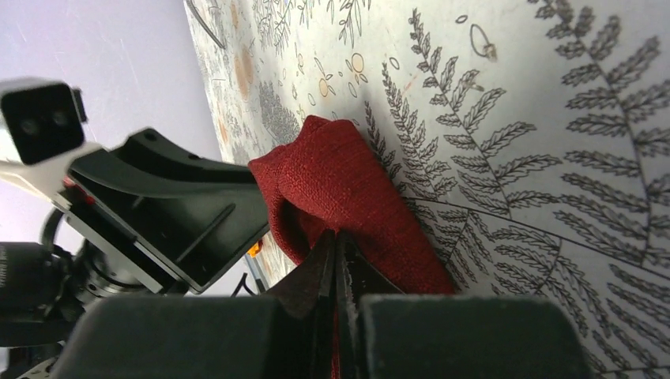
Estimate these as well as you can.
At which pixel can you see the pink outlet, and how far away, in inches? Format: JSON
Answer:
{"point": null, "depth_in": null}
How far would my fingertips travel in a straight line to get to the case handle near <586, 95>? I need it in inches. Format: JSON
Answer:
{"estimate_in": null}
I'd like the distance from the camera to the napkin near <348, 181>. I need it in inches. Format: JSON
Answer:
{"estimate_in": 4.6}
